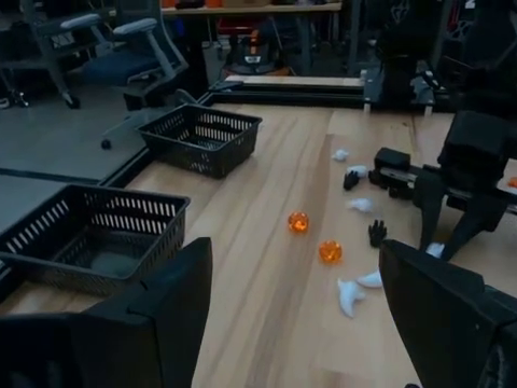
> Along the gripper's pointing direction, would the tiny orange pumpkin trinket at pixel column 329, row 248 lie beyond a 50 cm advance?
Nope
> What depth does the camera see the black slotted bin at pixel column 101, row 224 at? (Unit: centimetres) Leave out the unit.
39.9
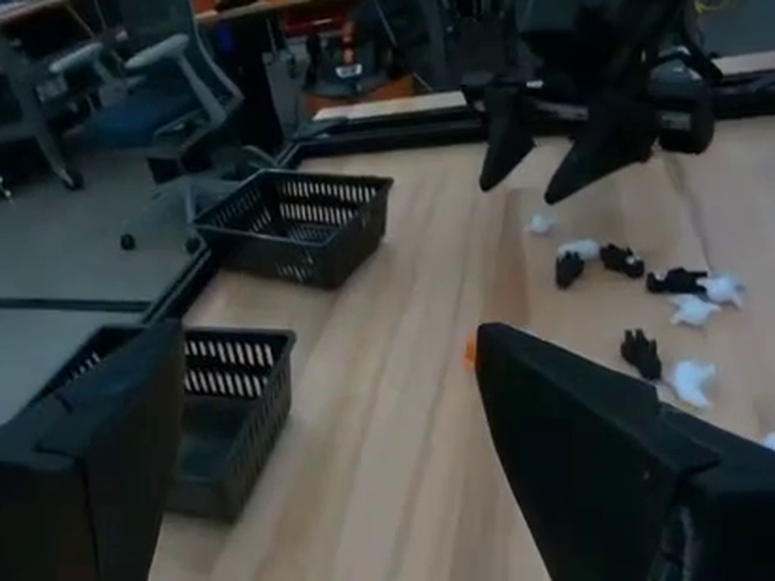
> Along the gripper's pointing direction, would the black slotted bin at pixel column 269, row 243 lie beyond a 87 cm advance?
Nope
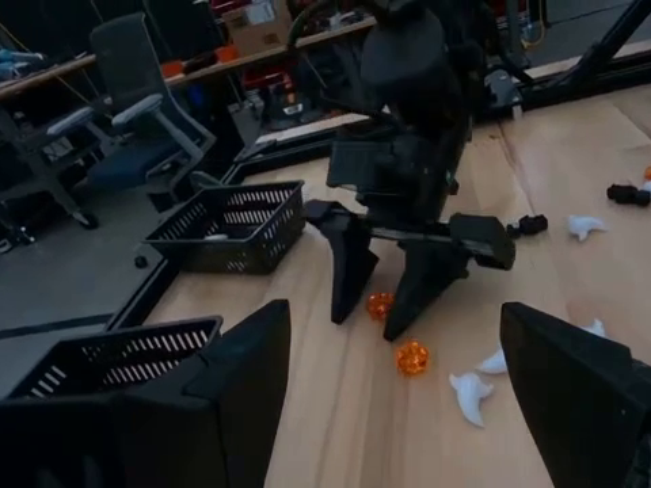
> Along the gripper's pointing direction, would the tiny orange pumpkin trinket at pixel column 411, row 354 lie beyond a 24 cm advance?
Nope
